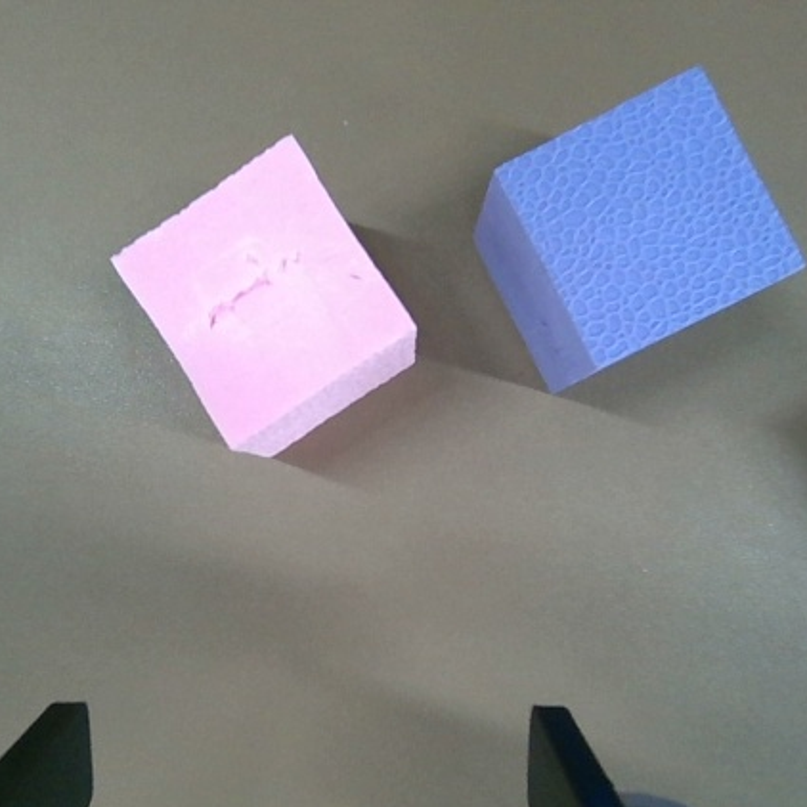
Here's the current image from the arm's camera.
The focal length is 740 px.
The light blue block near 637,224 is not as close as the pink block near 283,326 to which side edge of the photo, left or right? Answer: left
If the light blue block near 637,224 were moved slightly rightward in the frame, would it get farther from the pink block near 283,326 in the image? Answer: yes
